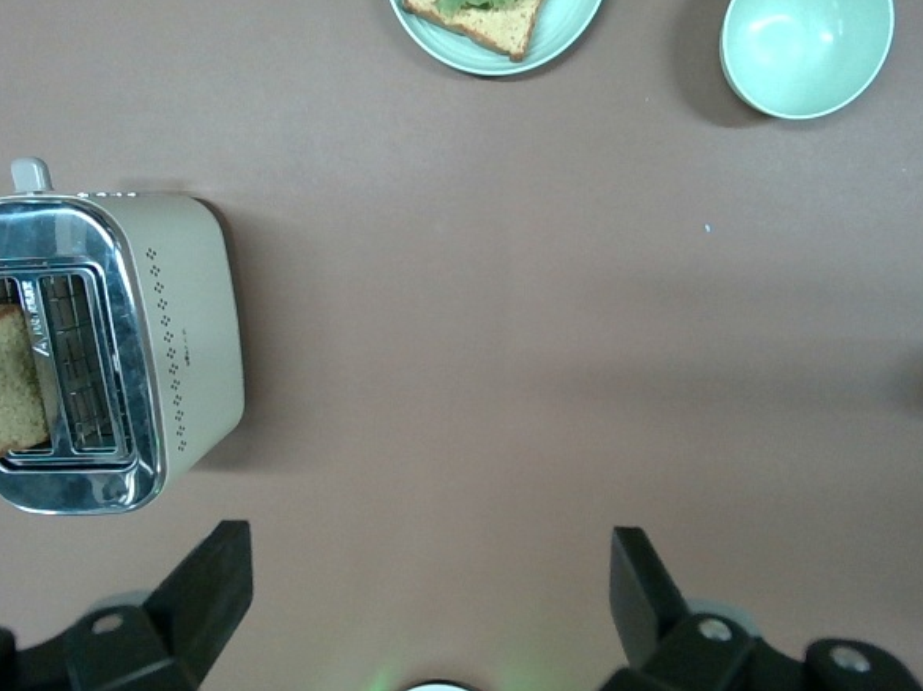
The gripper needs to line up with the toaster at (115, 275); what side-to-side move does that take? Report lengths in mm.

Estimate: 249 millimeters left.

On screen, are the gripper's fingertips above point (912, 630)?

Yes.

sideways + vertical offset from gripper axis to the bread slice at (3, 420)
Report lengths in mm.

Move 338 millimeters left and 31 millimeters down.

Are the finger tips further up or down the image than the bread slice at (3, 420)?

In the image, the finger tips appear further down.

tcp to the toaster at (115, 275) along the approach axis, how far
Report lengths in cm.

Around 28.6 centimeters to go.

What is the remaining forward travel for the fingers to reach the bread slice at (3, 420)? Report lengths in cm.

Roughly 28.5 centimeters.

